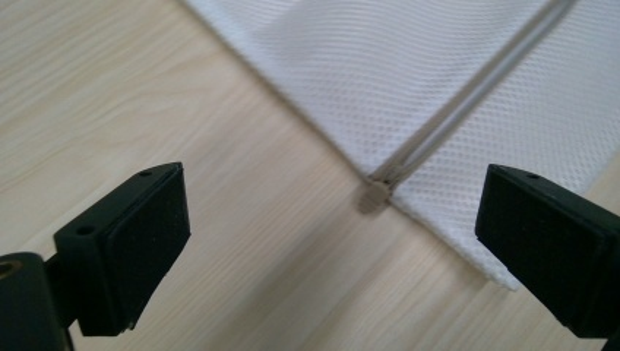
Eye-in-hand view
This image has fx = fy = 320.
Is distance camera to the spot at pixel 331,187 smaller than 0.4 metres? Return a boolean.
true
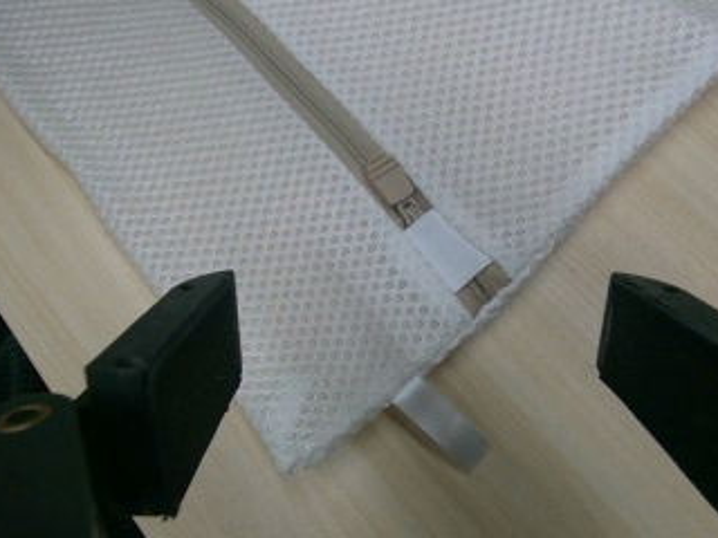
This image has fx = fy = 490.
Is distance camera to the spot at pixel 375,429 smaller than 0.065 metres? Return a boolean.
false
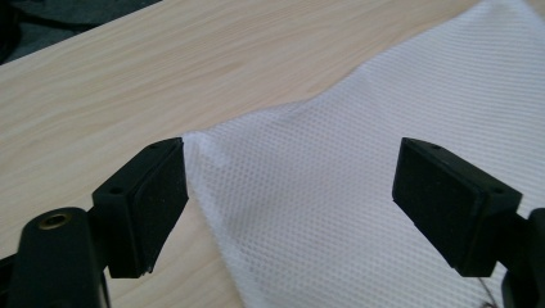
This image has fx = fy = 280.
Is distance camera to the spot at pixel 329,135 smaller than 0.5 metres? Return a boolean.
true
